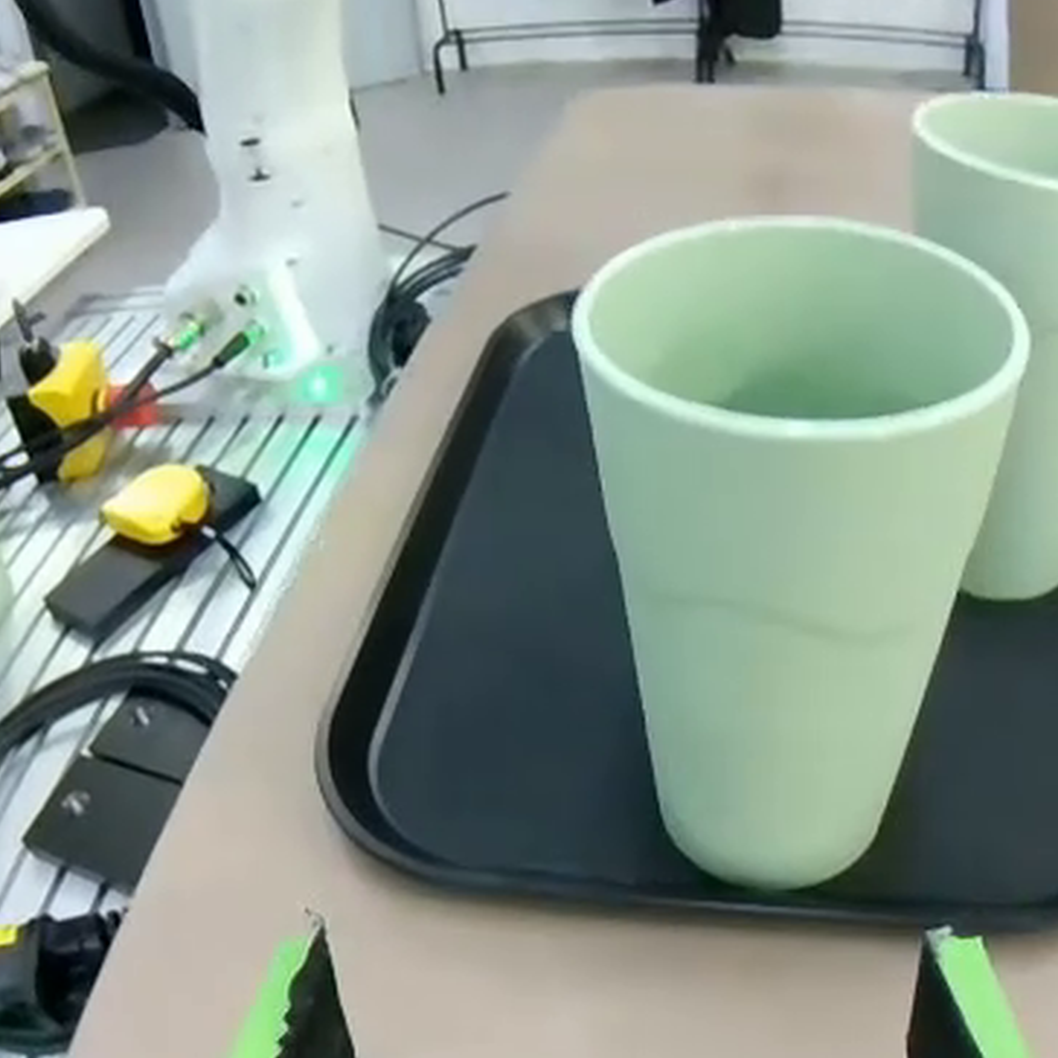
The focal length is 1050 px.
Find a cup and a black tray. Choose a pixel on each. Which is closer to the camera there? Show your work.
Cup: at (803, 379), depth ≈ 24.0 cm
Black tray: at (486, 762), depth ≈ 32.1 cm
Comparison: 24.0 < 32.1
Answer: cup
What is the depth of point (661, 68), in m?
3.540
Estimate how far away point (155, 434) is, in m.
0.740
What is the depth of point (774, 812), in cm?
25.2
